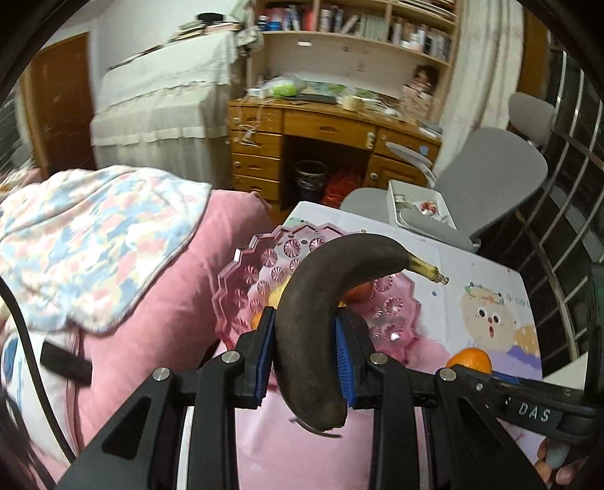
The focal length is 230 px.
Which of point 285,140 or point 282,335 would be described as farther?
point 285,140

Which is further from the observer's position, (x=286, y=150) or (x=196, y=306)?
(x=286, y=150)

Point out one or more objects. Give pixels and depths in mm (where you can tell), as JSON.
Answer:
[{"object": "quilted pastel blanket", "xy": [94, 233]}, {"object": "wooden desk", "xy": [320, 127], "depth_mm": 1075}, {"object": "blackened curved banana", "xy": [313, 331], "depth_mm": 97}]

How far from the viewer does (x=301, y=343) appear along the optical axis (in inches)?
3.68

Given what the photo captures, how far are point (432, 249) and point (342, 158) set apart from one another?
1221 mm

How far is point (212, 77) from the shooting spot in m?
0.993

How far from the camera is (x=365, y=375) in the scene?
7.1cm

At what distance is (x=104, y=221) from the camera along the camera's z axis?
0.620m

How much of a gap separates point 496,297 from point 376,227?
344 mm

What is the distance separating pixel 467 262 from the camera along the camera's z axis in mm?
458

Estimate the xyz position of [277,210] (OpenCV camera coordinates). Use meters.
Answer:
(-0.157, -0.305, 1.550)

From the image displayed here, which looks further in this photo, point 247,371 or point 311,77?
point 311,77

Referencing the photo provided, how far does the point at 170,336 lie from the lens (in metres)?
0.448

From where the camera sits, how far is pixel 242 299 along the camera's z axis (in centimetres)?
31.3

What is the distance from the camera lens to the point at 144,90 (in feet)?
3.411

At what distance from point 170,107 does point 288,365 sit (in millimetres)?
1573

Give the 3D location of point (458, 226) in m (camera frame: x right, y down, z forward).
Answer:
(0.536, -0.101, 0.656)

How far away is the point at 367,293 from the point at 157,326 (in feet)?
1.478
